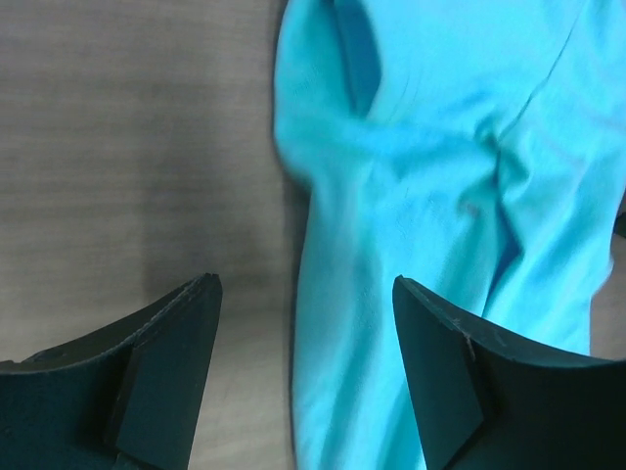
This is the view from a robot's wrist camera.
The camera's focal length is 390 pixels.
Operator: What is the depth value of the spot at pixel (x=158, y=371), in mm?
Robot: 89 millimetres
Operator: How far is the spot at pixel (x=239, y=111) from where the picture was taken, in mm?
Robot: 150 millimetres
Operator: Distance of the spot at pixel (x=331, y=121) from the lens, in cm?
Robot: 15.5 centimetres
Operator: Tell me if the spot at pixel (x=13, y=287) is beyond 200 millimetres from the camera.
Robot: Nope
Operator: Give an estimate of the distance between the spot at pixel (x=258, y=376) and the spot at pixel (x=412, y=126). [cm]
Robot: 12.6 centimetres
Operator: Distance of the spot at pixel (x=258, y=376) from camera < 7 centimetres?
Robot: Nope
